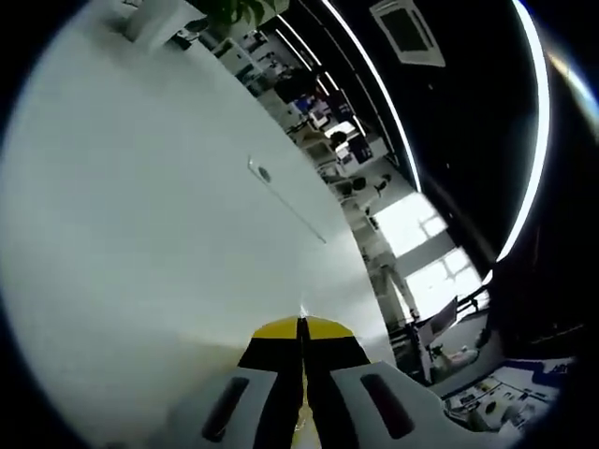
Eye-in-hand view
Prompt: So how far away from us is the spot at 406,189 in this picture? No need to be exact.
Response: 550 centimetres

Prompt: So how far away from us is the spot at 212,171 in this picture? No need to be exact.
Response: 25 centimetres

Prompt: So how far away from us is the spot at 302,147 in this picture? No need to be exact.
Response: 245 centimetres

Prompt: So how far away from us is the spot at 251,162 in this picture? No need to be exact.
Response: 38 centimetres

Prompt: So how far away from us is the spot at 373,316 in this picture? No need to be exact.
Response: 60 centimetres

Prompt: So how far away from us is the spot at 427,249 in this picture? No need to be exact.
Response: 436 centimetres

